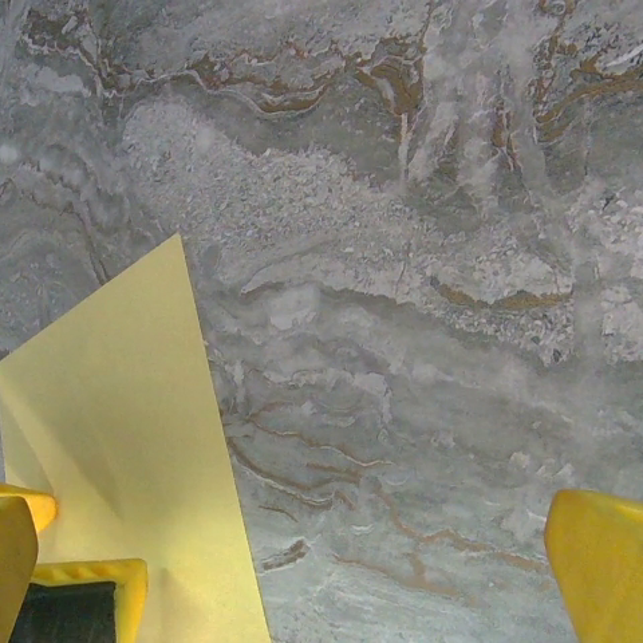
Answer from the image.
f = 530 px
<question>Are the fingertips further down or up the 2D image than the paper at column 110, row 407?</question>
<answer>down</answer>
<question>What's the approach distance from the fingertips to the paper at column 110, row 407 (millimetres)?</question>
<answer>152</answer>
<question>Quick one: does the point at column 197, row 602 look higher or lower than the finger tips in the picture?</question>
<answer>lower</answer>
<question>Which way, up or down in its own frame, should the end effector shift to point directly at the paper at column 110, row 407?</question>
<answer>down</answer>
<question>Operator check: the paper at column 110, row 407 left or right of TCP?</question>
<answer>left</answer>
